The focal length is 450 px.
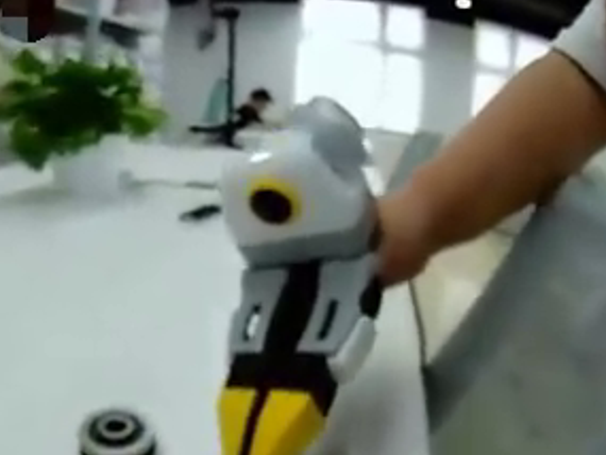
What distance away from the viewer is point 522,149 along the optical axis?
305mm

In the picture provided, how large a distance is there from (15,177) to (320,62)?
4287 millimetres

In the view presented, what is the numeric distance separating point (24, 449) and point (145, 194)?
2.415 feet

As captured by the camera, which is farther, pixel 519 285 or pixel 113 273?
pixel 113 273

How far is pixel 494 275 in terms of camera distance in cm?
34.6

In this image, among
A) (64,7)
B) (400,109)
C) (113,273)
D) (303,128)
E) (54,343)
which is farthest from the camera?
(400,109)

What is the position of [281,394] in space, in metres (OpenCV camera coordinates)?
(-0.008, 0.074, 0.193)

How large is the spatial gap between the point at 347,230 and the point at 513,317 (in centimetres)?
16.2

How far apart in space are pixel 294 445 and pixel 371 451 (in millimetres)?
91

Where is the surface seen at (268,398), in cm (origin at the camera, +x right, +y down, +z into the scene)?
(-1.3, 7.7, 19.4)

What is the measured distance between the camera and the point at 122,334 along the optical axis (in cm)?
33.5

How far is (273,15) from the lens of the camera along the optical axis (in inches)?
189.55

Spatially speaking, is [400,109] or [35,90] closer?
[35,90]

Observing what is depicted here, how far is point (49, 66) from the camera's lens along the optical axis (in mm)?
766

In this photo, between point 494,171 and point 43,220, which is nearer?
point 494,171

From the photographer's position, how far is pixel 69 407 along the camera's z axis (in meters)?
0.24

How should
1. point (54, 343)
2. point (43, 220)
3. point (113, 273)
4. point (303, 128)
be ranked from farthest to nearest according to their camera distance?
1. point (43, 220)
2. point (113, 273)
3. point (54, 343)
4. point (303, 128)

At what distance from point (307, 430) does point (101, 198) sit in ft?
2.48

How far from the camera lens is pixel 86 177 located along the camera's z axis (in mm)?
796

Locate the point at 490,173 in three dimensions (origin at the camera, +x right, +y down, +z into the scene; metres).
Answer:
(0.139, -0.044, 0.313)

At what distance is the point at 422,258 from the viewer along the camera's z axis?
12.38 inches

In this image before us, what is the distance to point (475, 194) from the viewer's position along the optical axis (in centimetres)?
31.8

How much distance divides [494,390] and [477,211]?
0.13 metres
